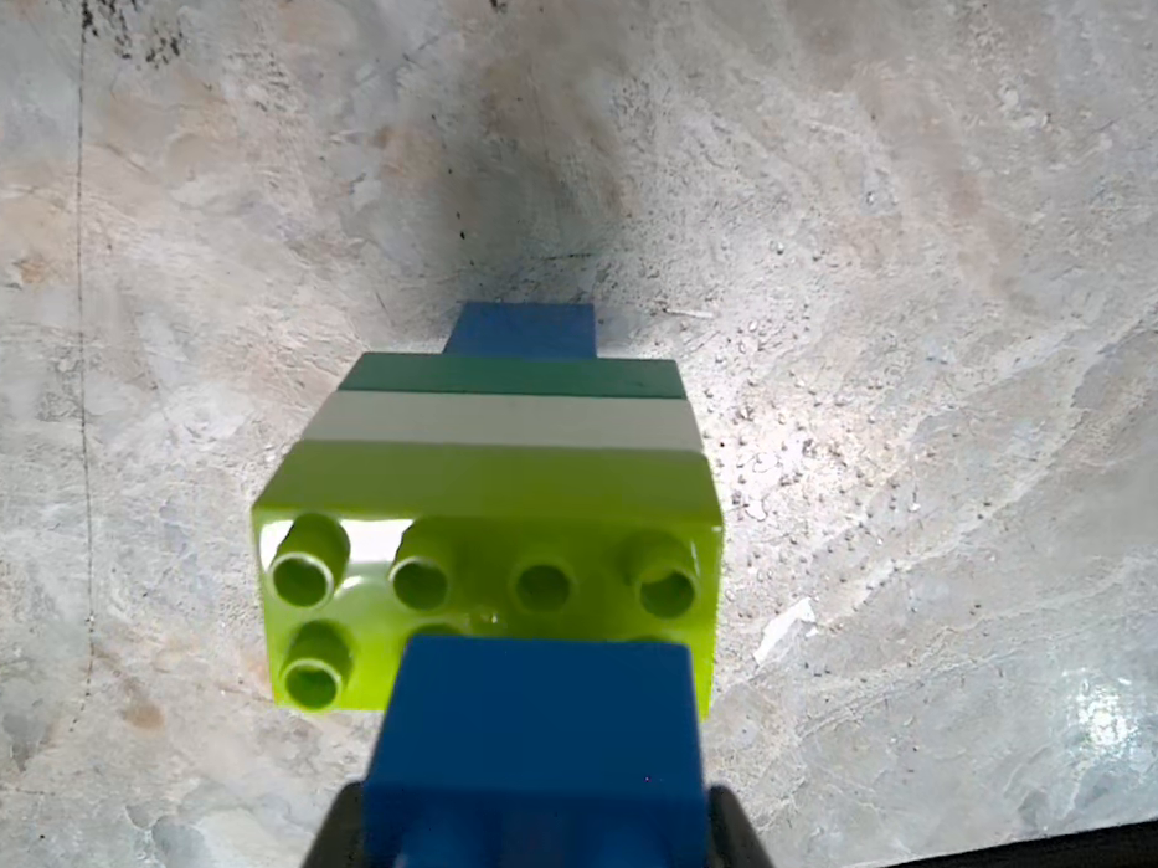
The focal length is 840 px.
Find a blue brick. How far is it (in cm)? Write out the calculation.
Location: (535, 781)
Endpoints: (367, 850), (704, 859)
Apparent span = sqrt((704 - 367)^2 + (859 - 850)^2) = 337 px
Actual span: about 3.1 cm
Depth = focal length * actual span / apparent span = 840 * 3.1 / 337 = 7.7 cm
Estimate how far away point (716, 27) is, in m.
0.19
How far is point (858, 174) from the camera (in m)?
0.19
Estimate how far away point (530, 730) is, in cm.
8.0
